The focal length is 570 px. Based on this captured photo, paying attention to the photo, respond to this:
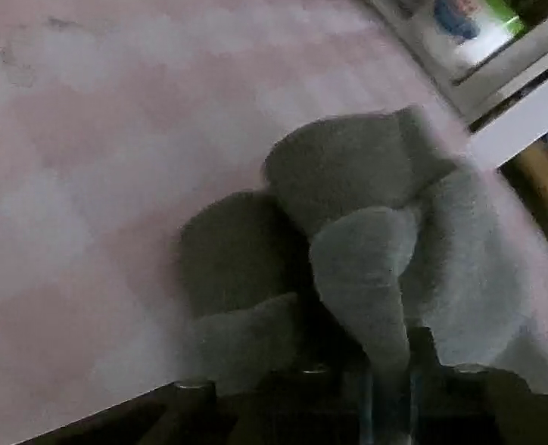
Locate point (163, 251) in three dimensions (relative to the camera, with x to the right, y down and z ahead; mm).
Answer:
(-34, 9, 172)

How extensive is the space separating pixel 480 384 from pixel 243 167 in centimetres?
15.0

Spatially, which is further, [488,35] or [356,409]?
[488,35]

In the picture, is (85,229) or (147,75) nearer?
(85,229)

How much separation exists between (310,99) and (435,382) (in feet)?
0.75

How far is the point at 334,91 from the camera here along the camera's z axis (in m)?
0.33

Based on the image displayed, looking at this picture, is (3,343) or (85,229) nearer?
(3,343)

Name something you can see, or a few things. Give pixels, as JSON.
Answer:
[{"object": "grey knit garment", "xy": [375, 228]}]

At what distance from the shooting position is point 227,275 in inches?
6.64

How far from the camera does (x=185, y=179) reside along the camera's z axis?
0.20 m

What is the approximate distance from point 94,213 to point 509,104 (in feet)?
1.47

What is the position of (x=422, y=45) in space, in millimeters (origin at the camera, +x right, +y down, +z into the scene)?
(149, -184, 548)

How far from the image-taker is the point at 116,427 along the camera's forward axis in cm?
8.2

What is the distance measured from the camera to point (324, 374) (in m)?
0.10

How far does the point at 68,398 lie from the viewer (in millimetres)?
125

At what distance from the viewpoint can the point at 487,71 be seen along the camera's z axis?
53.6 cm

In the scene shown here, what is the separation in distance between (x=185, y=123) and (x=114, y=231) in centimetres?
6.6

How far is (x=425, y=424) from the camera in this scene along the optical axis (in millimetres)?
89
